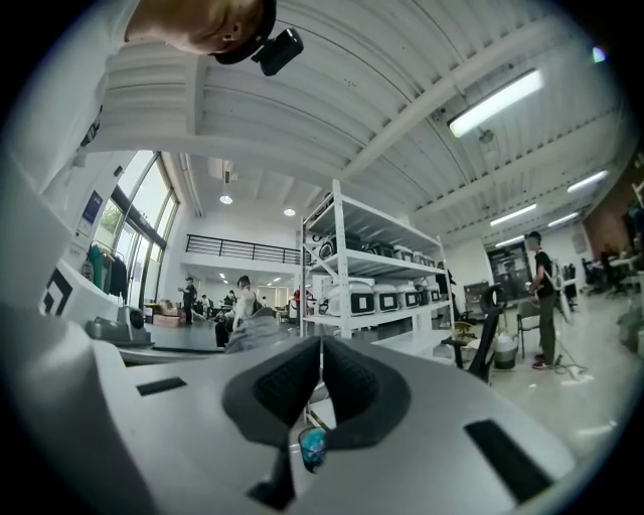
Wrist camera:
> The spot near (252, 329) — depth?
Close to 0.11 m.
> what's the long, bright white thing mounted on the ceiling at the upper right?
a tube light fixture
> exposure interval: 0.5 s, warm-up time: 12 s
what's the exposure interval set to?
The exposure interval is 0.5 s.
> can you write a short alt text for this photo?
A fisheye view past dark gripper fingers into a bright white workshop with loaded shelves and several people.
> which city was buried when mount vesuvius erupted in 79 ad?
Pompeii was buried by the eruption, along with nearby towns like Herculaneum.
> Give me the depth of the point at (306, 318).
The camera is 1.20 m from the point at (306, 318).
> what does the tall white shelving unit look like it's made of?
painted metal
